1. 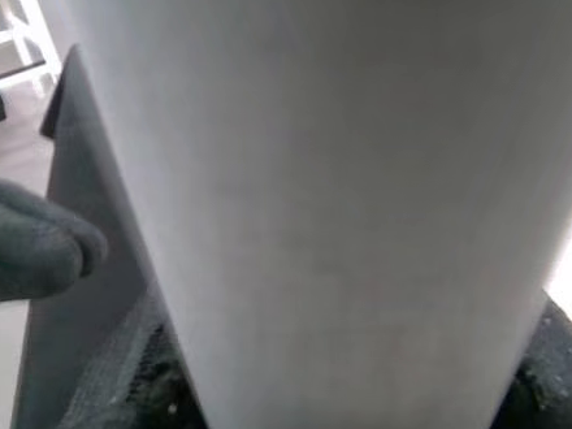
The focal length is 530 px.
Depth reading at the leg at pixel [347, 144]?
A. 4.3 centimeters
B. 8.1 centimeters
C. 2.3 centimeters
A.
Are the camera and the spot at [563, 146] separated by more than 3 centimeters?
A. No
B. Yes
B.
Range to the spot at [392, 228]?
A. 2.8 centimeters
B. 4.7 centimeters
B.
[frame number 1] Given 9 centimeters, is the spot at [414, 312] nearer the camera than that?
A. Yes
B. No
A.
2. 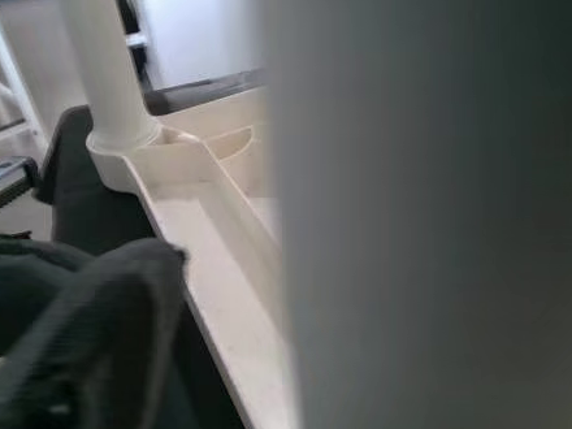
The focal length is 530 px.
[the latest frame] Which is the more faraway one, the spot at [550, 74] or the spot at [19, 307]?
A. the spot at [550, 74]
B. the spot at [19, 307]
B.
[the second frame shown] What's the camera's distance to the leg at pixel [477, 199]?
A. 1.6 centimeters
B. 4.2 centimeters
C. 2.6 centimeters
B.
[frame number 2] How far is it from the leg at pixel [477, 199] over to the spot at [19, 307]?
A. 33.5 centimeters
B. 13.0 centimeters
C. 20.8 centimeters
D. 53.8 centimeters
B.
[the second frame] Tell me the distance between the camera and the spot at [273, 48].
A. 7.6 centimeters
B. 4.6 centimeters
B.
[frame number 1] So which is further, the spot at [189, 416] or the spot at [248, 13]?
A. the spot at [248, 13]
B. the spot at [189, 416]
B.
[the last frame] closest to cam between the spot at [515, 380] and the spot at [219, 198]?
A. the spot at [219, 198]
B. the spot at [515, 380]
B.
